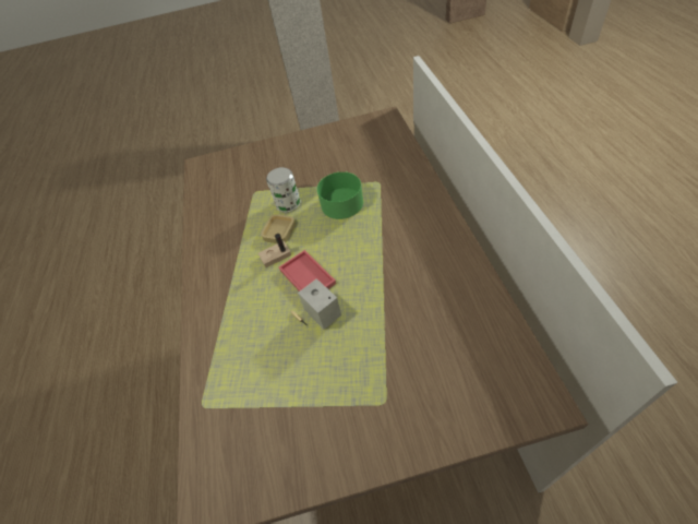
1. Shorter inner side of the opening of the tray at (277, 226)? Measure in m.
0.062
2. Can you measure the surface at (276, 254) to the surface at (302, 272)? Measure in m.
0.090
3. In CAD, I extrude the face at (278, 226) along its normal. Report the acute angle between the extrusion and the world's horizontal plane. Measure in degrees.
90
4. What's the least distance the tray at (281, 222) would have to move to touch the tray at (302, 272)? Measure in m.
0.072
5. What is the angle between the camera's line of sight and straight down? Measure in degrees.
39
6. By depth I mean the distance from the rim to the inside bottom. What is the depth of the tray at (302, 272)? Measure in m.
0.011
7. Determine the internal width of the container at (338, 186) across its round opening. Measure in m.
0.122
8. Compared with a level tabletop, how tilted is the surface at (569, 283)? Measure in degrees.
90
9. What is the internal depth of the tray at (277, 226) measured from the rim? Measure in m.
0.013
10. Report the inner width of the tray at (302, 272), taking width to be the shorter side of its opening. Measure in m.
0.073
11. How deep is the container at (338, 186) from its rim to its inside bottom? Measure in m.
0.061
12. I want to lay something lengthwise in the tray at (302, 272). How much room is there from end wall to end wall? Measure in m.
0.126
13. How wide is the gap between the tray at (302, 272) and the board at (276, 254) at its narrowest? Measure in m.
0.022
